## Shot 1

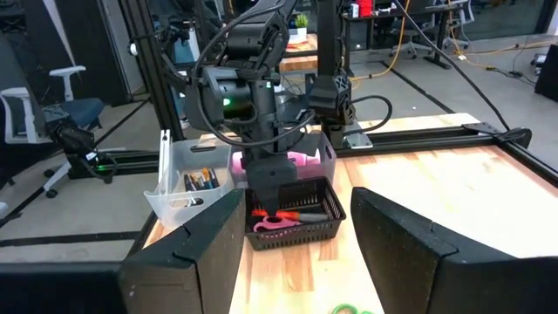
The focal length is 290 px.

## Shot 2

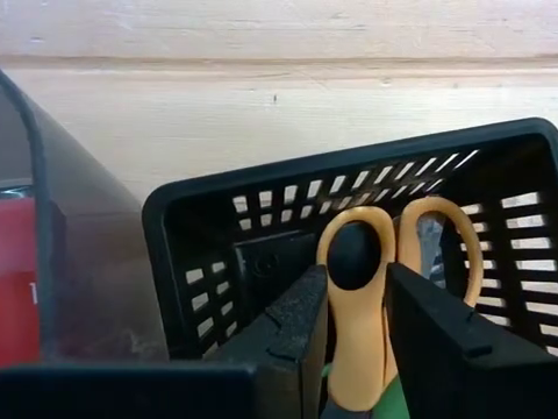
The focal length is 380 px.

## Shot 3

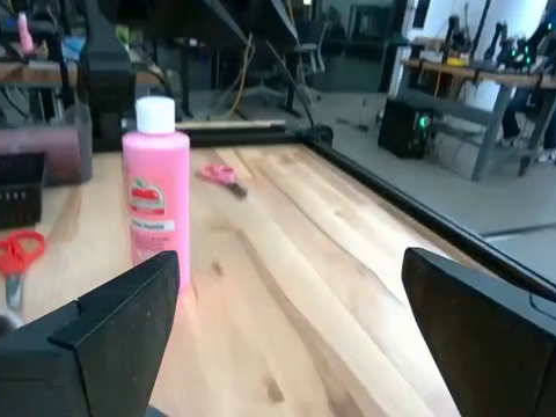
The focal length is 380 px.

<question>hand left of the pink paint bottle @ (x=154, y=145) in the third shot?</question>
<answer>No.</answer>
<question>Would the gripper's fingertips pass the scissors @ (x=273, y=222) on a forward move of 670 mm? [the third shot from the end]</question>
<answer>Yes.</answer>
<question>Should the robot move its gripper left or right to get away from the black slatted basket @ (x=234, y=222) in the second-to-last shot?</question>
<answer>Right.</answer>
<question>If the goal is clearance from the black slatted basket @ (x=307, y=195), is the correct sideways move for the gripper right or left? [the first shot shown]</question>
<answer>Left.</answer>
